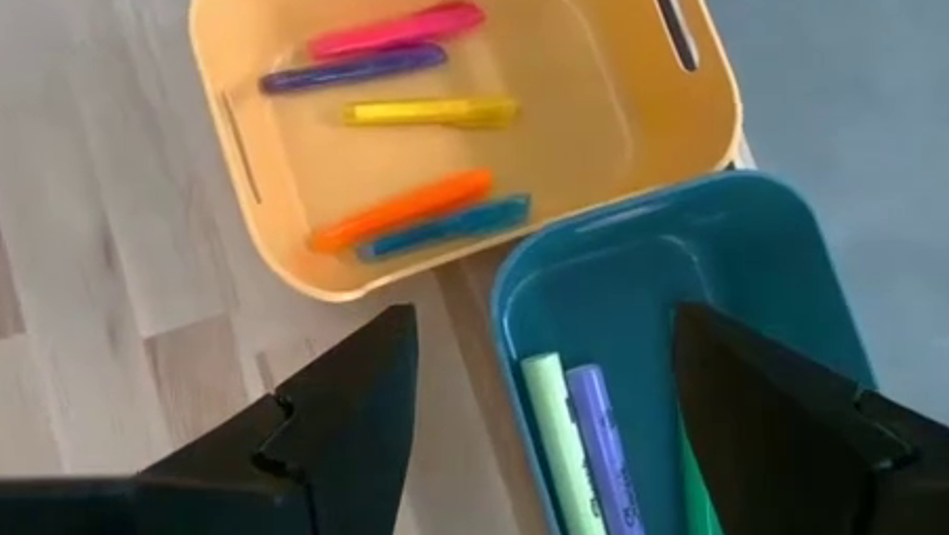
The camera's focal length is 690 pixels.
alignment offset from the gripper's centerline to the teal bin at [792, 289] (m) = 0.13 to the right, 0.08 down
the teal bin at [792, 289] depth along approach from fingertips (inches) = 7
